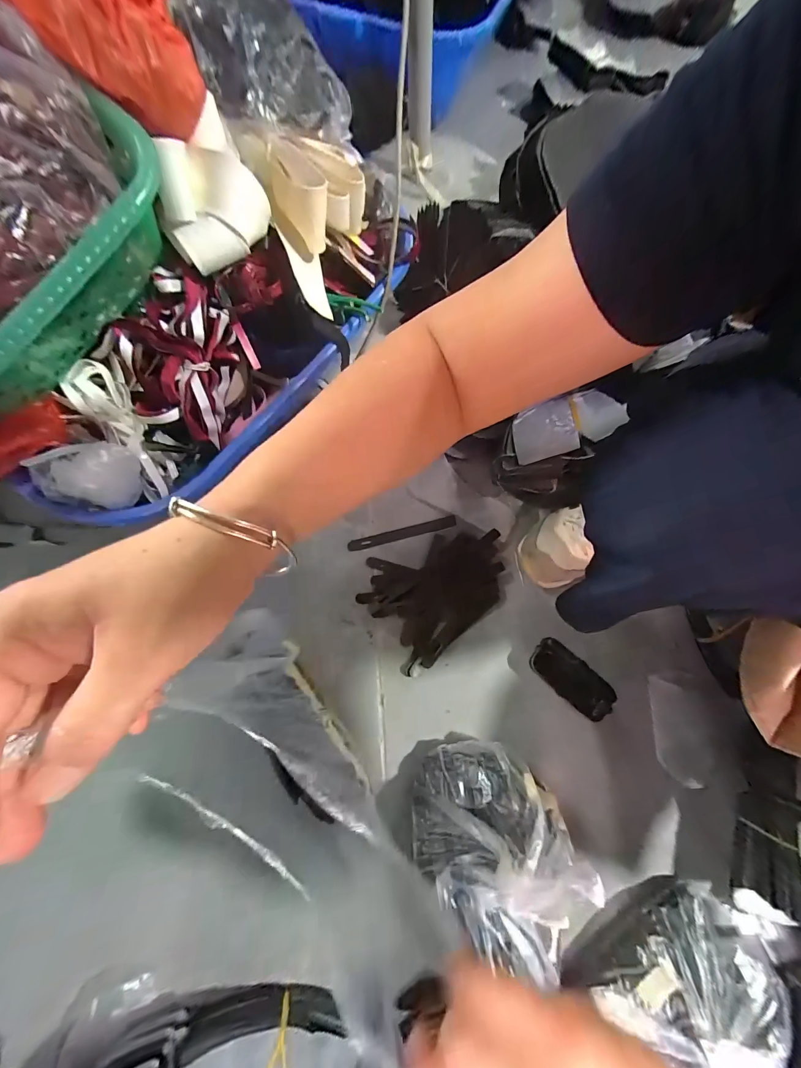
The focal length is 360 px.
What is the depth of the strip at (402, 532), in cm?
55.3
